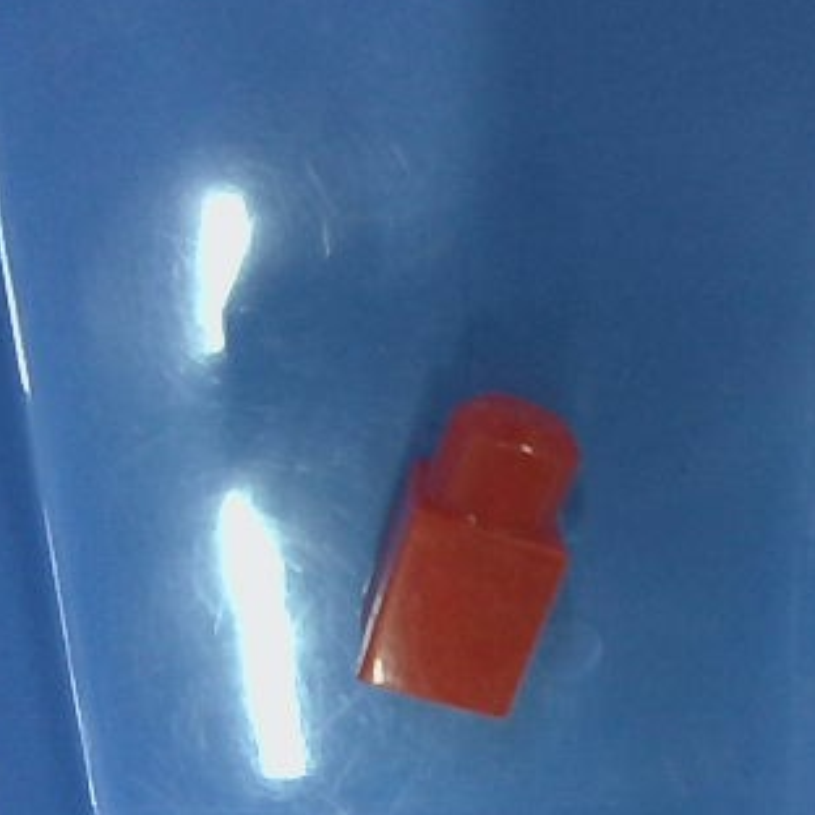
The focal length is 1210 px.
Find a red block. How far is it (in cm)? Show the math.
Pixel: (476, 555)
Edge pixels: (429, 699), (528, 404)
Apparent size = sqrt((528 - 429)^2 + (699 - 404)^2) = 311 px
Actual size ≈ 5.8 cm
Depth = focal length * actual size / apparent size = 1210 * 5.8 / 311 = 22.6 cm
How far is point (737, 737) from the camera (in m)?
0.271
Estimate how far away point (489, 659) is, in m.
0.224
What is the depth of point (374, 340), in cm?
23.4
